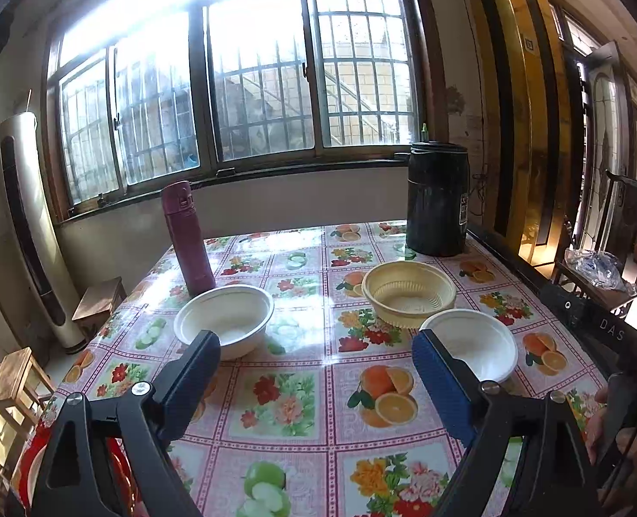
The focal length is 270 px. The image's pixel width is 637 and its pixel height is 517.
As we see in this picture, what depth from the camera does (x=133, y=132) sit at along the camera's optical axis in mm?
1263

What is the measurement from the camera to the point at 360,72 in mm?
1288

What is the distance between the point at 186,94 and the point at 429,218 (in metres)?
1.486

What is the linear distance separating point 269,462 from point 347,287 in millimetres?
333

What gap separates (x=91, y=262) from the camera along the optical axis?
1373 millimetres

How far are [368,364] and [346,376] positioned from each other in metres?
0.033

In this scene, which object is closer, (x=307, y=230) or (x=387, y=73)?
(x=307, y=230)

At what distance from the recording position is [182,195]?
16.49 inches

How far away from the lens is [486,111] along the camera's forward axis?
3.720 feet

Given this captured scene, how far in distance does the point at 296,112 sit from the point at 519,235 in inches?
56.22

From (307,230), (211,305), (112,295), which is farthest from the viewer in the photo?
(112,295)

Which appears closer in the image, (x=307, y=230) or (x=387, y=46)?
(x=307, y=230)

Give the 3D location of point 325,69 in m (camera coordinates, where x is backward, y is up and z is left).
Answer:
(-1.263, 1.088, -0.045)

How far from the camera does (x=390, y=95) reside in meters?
1.356

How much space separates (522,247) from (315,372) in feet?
4.697

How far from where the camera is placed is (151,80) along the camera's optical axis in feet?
3.687

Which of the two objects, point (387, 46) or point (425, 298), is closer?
point (425, 298)

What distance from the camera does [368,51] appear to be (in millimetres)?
1224

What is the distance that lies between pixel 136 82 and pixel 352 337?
185.3cm

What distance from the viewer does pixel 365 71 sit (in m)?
1.285

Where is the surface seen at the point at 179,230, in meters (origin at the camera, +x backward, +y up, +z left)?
(-0.446, 0.052, 0.257)

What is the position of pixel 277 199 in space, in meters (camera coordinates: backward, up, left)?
(-1.315, 0.297, 0.208)

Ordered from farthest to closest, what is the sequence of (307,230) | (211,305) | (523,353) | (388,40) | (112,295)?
(388,40)
(112,295)
(307,230)
(211,305)
(523,353)
